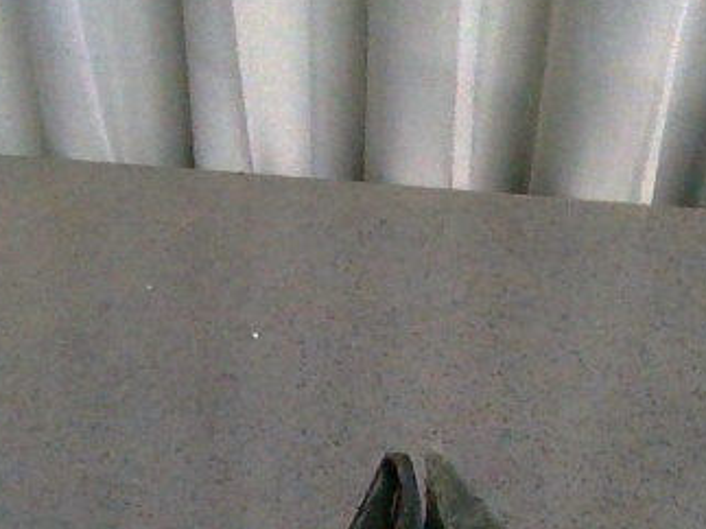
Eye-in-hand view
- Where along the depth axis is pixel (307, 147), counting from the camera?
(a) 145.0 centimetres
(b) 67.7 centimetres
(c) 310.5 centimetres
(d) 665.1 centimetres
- (b)
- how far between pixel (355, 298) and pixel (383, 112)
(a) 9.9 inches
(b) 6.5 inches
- (b)
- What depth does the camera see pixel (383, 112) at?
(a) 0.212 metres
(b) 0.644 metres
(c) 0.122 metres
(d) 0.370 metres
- (b)
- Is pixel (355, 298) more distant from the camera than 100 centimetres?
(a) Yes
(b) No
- (b)
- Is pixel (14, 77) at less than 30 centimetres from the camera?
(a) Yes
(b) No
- (b)
